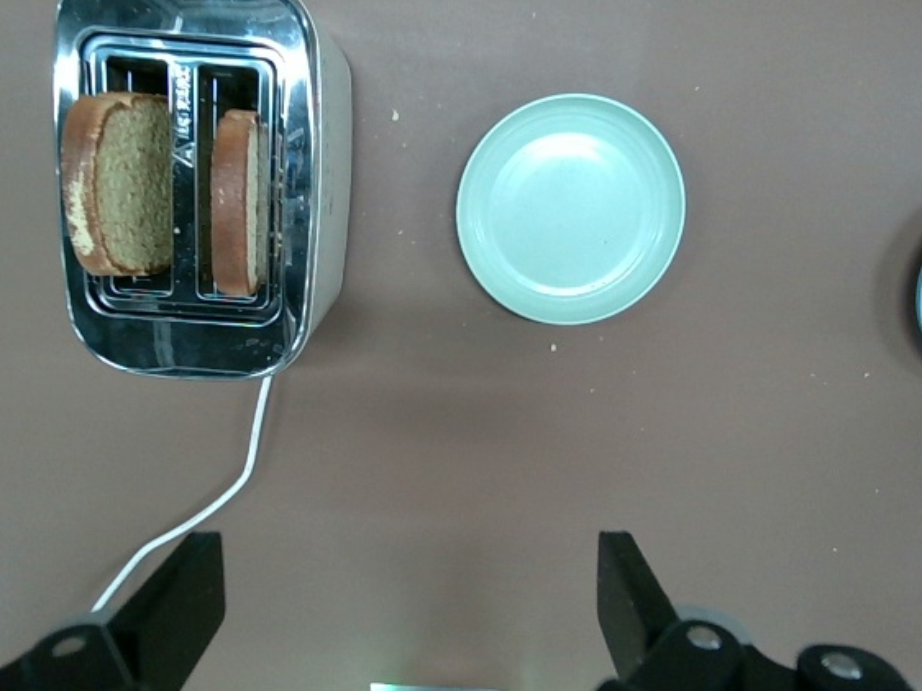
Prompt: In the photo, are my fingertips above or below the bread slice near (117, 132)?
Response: below

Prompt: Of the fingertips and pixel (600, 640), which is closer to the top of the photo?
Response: the fingertips

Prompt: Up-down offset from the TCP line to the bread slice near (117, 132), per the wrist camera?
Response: up 0.140 meters

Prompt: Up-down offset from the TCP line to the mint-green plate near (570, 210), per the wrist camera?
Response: up 0.109 meters

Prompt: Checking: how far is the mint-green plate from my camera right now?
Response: 0.563 meters

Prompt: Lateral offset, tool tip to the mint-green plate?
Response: right 0.113 meters

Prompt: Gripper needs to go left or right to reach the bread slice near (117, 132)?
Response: left

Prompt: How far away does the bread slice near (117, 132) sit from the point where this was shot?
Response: 0.343 meters

